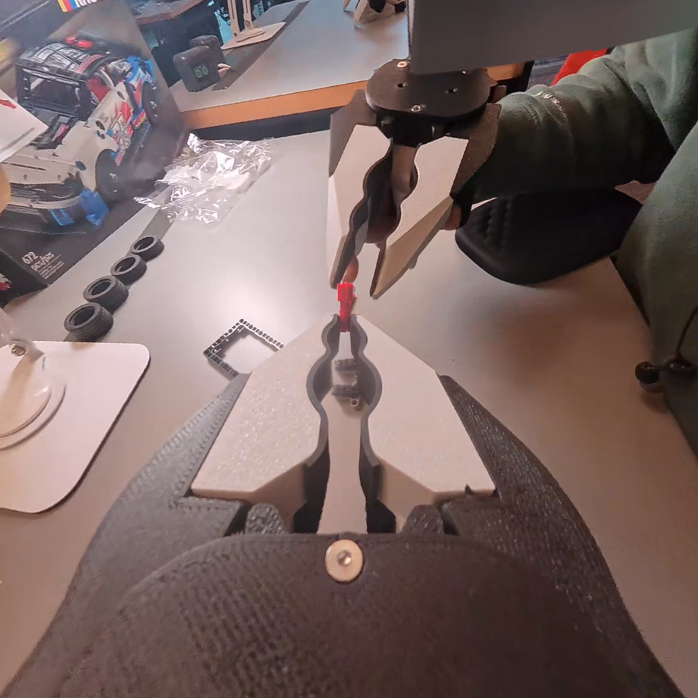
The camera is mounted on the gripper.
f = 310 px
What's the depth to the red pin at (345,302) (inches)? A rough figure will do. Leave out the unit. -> 6
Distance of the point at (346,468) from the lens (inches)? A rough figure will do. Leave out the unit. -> 9
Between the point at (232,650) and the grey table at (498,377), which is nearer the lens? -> point at (232,650)
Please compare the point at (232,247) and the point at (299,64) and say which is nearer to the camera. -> point at (232,247)
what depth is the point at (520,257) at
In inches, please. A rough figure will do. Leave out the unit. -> 12
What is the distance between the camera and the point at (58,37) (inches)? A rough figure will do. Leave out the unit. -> 16
